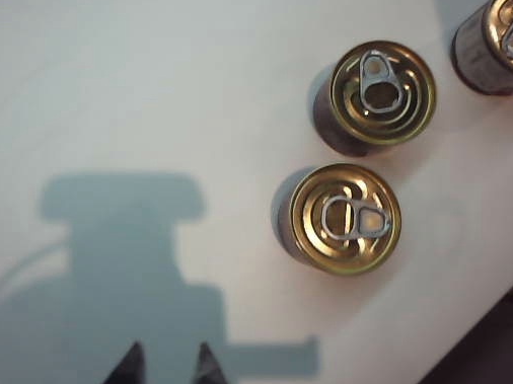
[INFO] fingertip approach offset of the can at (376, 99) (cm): 15.4
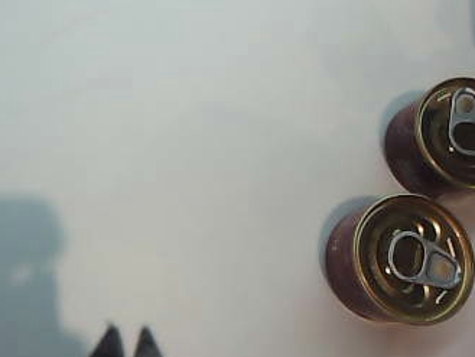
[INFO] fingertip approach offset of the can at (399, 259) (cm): 14.5
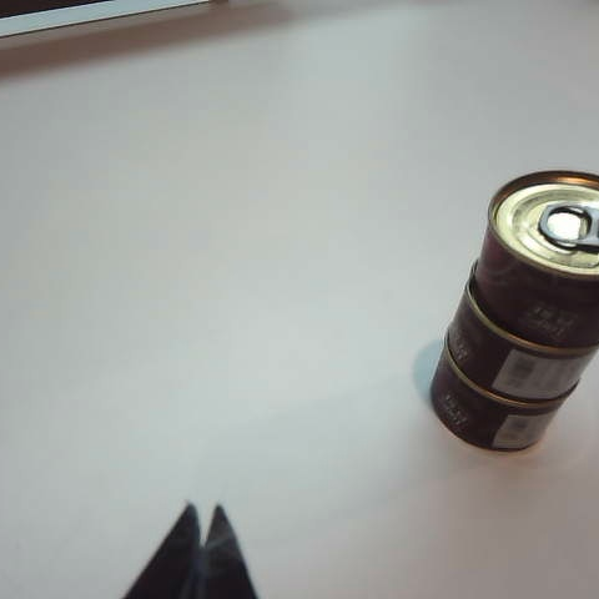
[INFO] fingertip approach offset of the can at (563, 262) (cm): 9.8
